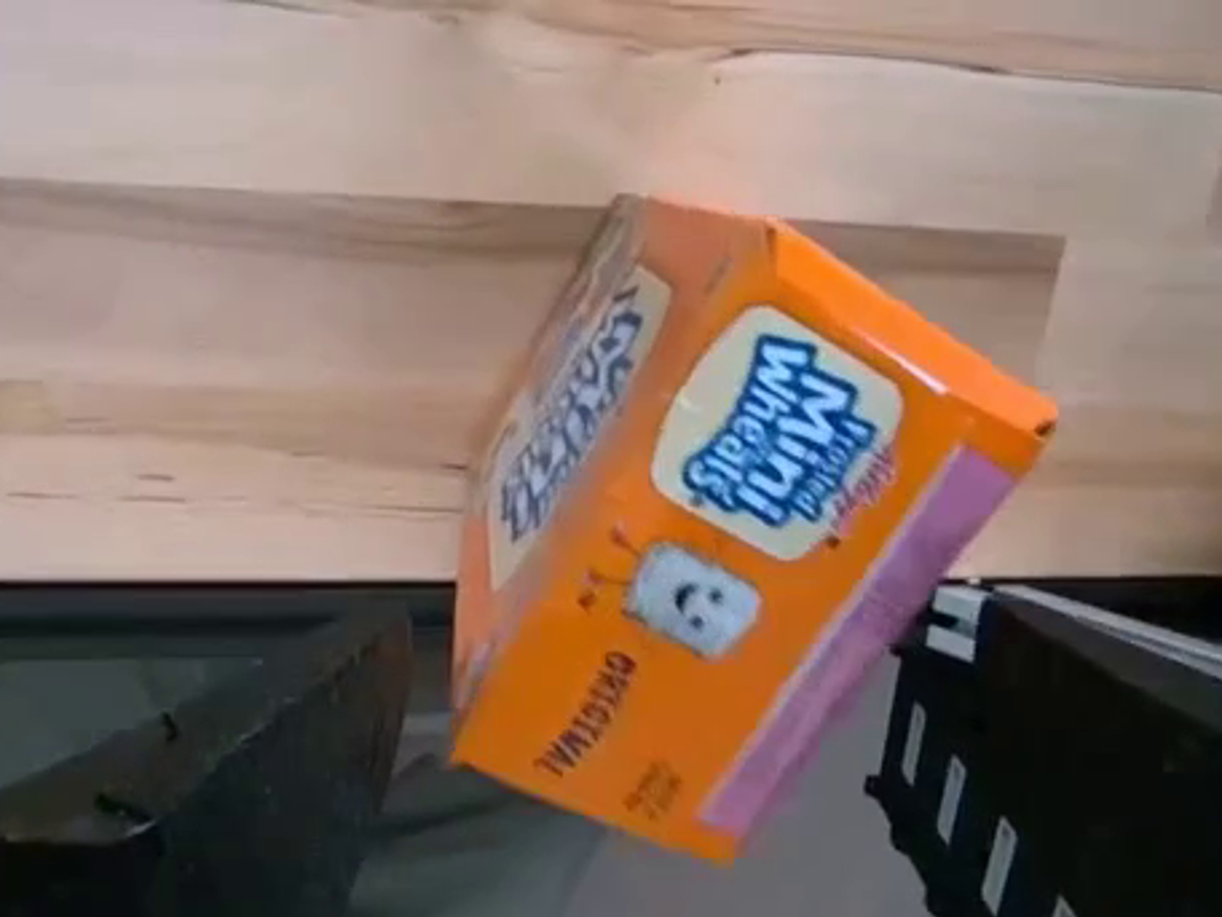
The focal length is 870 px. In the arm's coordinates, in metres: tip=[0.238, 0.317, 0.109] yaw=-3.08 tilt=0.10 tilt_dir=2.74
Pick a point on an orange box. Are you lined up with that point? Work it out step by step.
Orange box: pixel (757, 451)
Where the gripper would land: (707, 631)
Error right in the image: about 0.003 m
Error up in the image: about 0.027 m
Image right, in the arm's axes = (cos(yaw), sin(yaw)) = (cos(-3.08), sin(-3.08)) = (-0.998, -0.062)
Image up, in the arm's axes = (-sin(yaw), cos(yaw)) = (0.062, -0.998)
Move = error right * image right + error up * image up = 0.003 * (-0.998, -0.062) + 0.027 * (0.062, -0.998) = (-0.001, -0.027) m
New position = tip + move = (0.238, 0.317) + (-0.001, -0.027) = (0.237, 0.290) m
Distance to move = sqrt((-0.001)^2 + (-0.027)^2) = 0.027 m
Lined up (within 0.02 m)? 0.027 >= 0.02, so no
